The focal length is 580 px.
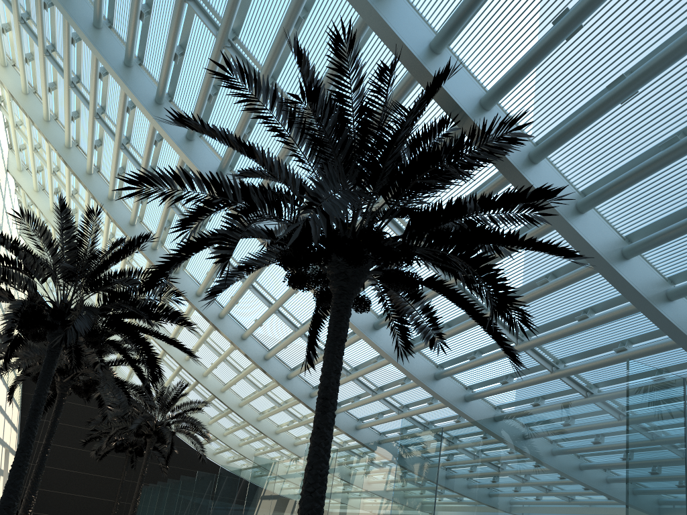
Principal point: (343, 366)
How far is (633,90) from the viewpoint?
6.47 metres

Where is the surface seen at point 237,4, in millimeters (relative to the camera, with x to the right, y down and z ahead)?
(-1653, -5629, 9092)

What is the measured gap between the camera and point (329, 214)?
16.6ft

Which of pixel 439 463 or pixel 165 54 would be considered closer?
pixel 439 463

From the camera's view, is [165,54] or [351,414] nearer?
[165,54]

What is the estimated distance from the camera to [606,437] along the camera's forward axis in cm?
432

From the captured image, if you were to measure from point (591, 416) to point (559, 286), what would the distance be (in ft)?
17.5

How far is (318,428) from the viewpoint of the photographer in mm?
6377

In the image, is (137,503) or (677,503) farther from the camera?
(137,503)

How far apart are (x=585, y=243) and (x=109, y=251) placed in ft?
26.2

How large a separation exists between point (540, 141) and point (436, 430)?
4.45 metres

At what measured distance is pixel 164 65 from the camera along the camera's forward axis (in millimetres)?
11302

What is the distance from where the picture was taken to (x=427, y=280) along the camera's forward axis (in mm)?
7286

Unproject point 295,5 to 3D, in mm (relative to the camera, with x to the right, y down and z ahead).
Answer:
(-684, -5143, 8338)

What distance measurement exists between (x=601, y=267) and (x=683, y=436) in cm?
502

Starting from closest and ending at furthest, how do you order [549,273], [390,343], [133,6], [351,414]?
1. [549,273]
2. [133,6]
3. [390,343]
4. [351,414]

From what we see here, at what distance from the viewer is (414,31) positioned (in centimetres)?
746

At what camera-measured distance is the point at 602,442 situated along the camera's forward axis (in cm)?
435

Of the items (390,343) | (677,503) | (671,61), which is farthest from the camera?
(390,343)

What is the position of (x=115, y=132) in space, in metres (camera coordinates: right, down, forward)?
(-5.67, -5.82, 14.56)

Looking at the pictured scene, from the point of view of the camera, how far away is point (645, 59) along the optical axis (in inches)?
257

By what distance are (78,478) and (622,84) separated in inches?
1298

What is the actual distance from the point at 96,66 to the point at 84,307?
6.75 m
